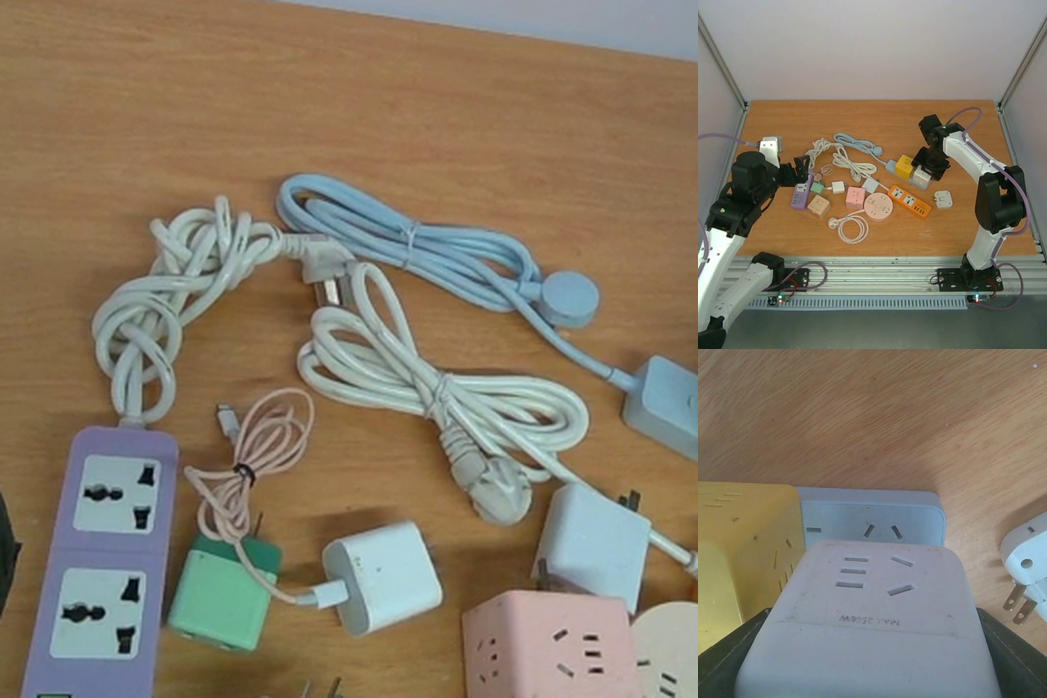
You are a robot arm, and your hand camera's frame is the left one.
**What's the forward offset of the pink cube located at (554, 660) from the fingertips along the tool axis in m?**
approx. 0.139 m

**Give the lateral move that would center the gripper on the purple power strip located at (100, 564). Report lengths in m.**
left: 0.110 m

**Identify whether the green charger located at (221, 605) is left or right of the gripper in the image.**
left

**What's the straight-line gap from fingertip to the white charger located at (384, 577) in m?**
approx. 0.271 m

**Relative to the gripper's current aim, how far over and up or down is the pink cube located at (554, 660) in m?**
right: 0.082 m and down: 0.216 m

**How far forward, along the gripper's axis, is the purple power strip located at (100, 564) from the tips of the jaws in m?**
approx. 0.155 m

